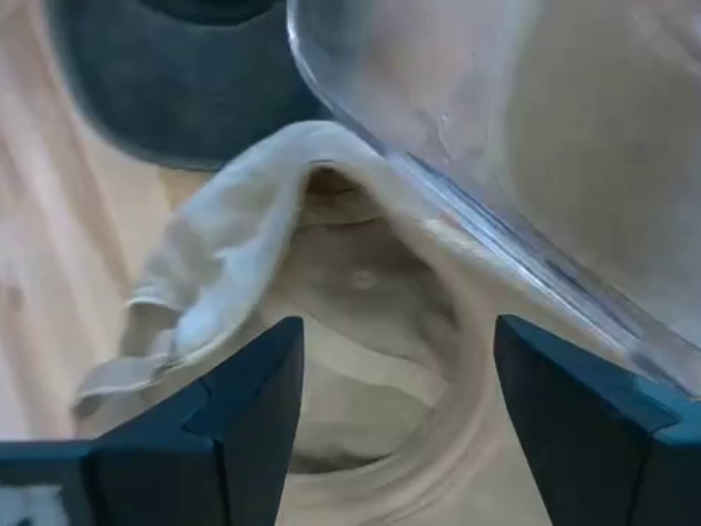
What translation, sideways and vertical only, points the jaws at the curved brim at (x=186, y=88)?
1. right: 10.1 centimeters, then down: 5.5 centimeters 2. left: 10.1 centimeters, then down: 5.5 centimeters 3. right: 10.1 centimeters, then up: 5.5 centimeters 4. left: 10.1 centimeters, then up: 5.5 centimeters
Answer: 4
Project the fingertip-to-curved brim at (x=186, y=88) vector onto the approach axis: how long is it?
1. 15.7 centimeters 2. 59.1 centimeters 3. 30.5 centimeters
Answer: 1
